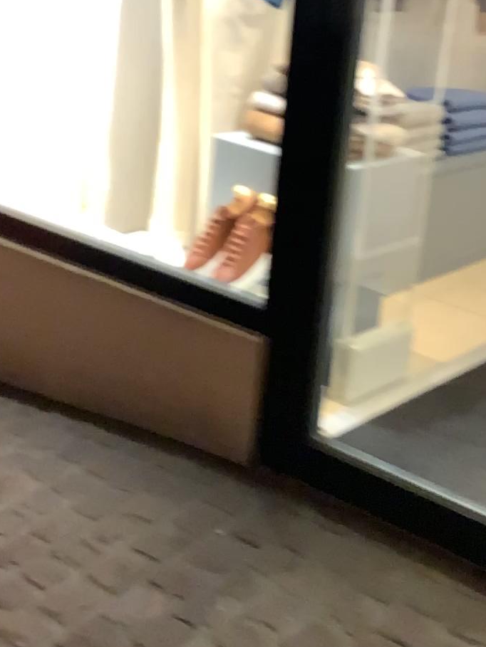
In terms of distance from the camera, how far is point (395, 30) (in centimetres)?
365

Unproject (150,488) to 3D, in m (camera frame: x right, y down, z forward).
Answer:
(-0.20, 0.36, 2.57)

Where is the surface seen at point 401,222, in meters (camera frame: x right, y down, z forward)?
(0.41, -0.27, 2.96)

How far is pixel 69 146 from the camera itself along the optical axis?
3343mm

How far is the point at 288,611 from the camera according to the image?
2168 millimetres

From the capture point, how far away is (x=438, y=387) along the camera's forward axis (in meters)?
3.27

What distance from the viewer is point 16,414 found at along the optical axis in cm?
298

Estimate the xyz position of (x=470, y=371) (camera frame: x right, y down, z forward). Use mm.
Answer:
(686, 145, 3428)

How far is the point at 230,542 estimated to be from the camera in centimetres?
237

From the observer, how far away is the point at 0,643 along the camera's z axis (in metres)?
2.09

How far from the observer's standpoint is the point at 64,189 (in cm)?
338

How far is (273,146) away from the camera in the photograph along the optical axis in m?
3.07
